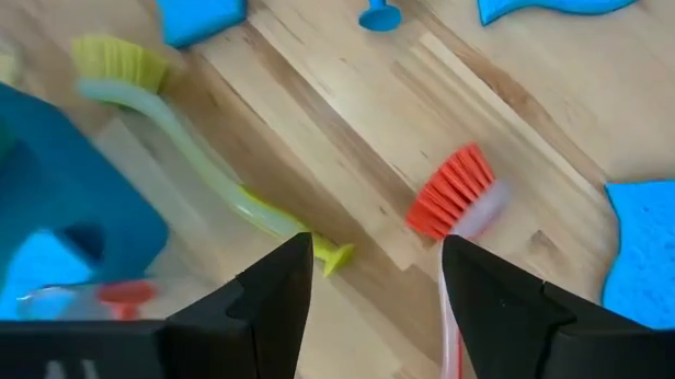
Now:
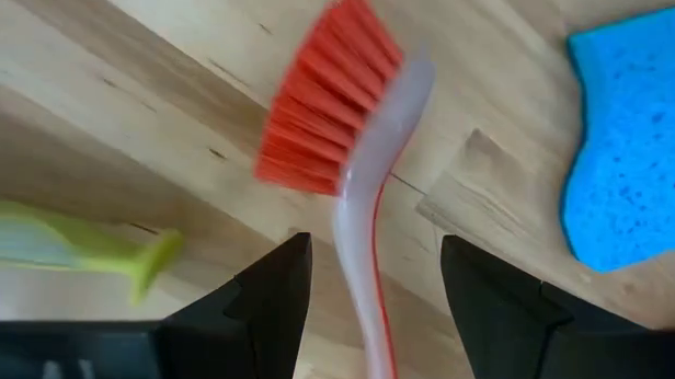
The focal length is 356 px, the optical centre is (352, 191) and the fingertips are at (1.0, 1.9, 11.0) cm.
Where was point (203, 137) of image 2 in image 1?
[378, 201]
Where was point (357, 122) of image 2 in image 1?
[465, 206]
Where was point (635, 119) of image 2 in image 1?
[654, 245]
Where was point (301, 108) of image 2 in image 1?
[436, 193]
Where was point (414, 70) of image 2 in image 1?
[500, 186]
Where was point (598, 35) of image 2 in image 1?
[626, 188]
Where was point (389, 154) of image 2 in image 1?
[478, 227]
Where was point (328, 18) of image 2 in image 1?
[458, 153]
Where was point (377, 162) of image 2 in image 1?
[471, 230]
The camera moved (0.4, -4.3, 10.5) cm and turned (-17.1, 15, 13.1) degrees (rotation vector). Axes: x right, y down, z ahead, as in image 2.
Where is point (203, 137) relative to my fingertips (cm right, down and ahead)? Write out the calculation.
Match in image 1: (378, 201)
Lens distortion: small
With the camera's turn undone = (378, 201) rotated by (17.1, -15, -13.1) degrees = (272, 97)
Parallax in x = 272 - 203 = 69 px
Pixels from centre = 272 - 352 = -80 px
Depth = (focal length × move right - pixels from centre × move ahead) / parallax = (356 × 0.4 - (-80) × 10.5) / 69 = (142.4 - (-840)) / 69 = 982.4 / 69 = 14.2 cm
Right of the camera = (x - centre x) × depth / focal length = (203 - 352) × 14.2 / 356 = -5.9 cm
Down from the camera = (y - centre y) × depth / focal length = (137 - 191) × 14.2 / 356 = -2.2 cm
From the fingertips = (right, down, depth) - fingertips = (-5.9, -2.2, 14.2) - (1.0, 1.9, 11.0) = (-6.9, -4.1, 3.2) cm
If I closed now, would that point be between the fingertips? no
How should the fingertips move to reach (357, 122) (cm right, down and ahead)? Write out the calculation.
Match in image 1: (465, 206)
Lens distortion: small
With the camera's turn undone = (465, 206) rotated by (17.1, -15, -13.1) degrees = (359, 84)
Parallax in y = 84 - 122 = -38 px
Pixels from centre = 84 - 191 = -107 px
Depth = (focal length × move down - pixels from centre × move ahead) / parallax = (356 × (-4.3) - (-107) × 10.5) / (-38) = (-1530.8 - (-1123.5)) / (-38) = -407.3 / (-38) = 10.7 cm
Right of the camera = (x - centre x) × depth / focal length = (357 - 352) × 10.7 / 356 = 0.2 cm
Down from the camera = (y - centre y) × depth / focal length = (122 - 191) × 10.7 / 356 = -2.1 cm
From the fingertips = (right, down, depth) - fingertips = (0.2, -2.1, 10.7) - (1.0, 1.9, 11.0) = (-0.8, -4.0, -0.3) cm
If I closed now, would that point be between the fingertips? no
